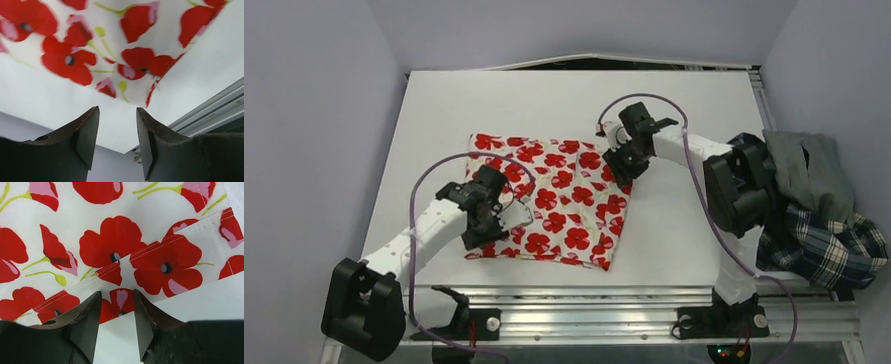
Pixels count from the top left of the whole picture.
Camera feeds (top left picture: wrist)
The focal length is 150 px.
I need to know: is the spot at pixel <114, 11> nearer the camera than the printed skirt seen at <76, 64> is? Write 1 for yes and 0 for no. 1
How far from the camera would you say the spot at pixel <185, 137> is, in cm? 7.2 centimeters
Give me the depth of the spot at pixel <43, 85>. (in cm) 23.3 centimeters
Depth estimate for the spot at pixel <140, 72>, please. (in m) 0.169 meters
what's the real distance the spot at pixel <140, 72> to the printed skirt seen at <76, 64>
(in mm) 78 millimeters
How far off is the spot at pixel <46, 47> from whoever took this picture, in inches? 6.7 inches
